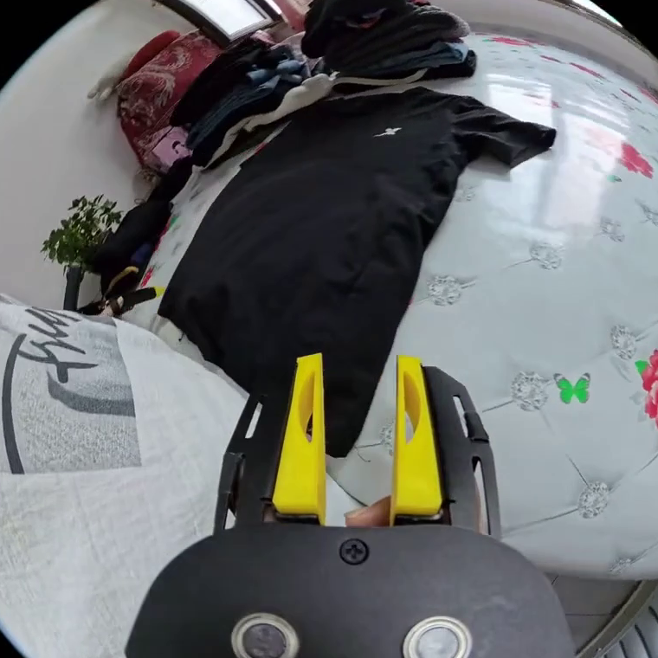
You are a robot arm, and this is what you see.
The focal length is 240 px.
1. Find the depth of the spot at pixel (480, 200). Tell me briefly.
Its depth is about 29.2 cm.
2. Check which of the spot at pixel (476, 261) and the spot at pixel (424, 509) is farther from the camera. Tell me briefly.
The spot at pixel (476, 261) sits farther back.
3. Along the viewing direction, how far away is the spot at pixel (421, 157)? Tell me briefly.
34.6 cm from the camera.
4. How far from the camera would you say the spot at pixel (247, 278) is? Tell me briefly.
Looks like 41.3 cm.
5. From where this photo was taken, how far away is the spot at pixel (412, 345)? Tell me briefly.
Maybe 27.1 cm.
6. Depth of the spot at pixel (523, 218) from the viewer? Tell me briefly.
25.3 cm.
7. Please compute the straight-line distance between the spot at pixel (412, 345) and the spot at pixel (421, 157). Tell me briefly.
Around 32.9 cm.
